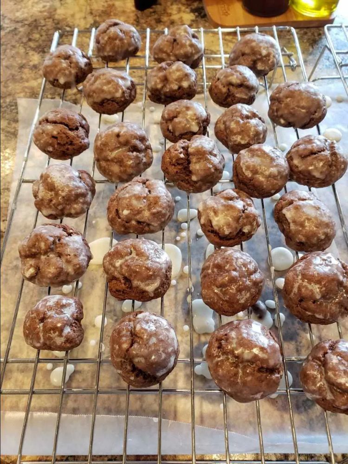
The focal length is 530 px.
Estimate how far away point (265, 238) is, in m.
0.43
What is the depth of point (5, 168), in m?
0.48
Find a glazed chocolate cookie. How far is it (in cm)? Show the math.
Location: (244, 360)
Edge pixels: (226, 324), (264, 397)
Span in pixels = sqrt((264 - 226)^2 + (397 - 324)^2) = 82 px
True span: about 5.2 cm
Depth = focal length * true span / span in pixels = 530 * 5.2 / 82 = 33.6 cm
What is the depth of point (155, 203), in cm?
38.5
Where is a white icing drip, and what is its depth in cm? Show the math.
Location: (174, 258)
Edge pixels: (170, 243), (177, 274)
Span in pixels = sqrt((177 - 170)^2 + (274 - 243)^2) = 32 px
True span: about 2.6 cm
Depth = focal length * true span / span in pixels = 530 * 2.6 / 32 = 43.1 cm
